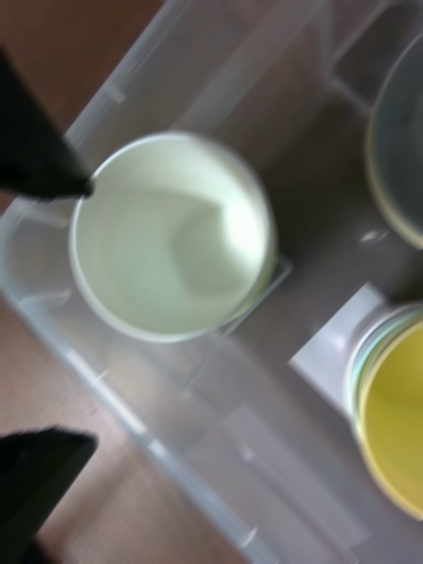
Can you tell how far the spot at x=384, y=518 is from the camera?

9.6 in

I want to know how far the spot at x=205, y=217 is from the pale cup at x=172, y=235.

0.6 in

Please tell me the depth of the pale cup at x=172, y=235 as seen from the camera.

6.4 in

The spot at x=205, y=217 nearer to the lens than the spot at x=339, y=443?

Yes

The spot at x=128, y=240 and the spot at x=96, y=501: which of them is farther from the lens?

The spot at x=96, y=501

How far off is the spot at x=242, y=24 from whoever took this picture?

6.5 in

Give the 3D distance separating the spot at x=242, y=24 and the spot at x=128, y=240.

4.0 in

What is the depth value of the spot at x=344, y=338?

9.8 in

